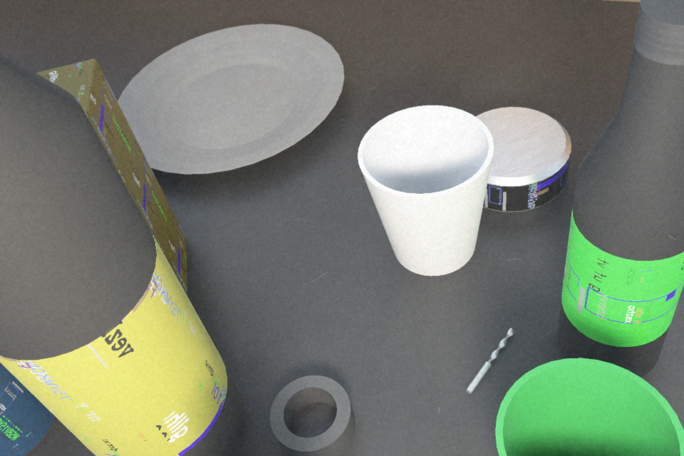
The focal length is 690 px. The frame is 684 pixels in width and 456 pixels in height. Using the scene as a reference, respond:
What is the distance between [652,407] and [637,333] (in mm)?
78

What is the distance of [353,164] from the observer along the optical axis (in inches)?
22.34

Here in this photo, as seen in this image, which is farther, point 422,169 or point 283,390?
point 422,169

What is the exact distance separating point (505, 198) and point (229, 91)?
29.8 centimetres

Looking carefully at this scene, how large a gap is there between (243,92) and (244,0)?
17.9 cm

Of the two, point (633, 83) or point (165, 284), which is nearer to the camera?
point (633, 83)

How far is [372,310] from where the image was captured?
0.469m

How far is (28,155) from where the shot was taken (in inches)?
9.45

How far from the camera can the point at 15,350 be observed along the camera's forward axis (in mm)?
286

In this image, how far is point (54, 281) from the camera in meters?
0.264

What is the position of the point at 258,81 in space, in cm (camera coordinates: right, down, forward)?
(-8.0, -14.0, 66.0)

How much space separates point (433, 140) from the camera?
18.58 inches

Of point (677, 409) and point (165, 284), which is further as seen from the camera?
point (677, 409)

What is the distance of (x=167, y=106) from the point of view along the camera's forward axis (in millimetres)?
656

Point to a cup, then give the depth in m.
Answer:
(425,167), 0.487 m

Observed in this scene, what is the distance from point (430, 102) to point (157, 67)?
0.903 feet

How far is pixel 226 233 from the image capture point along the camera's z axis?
1.769 ft

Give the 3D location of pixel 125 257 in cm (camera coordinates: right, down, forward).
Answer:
(-9.1, 1.2, 29.0)
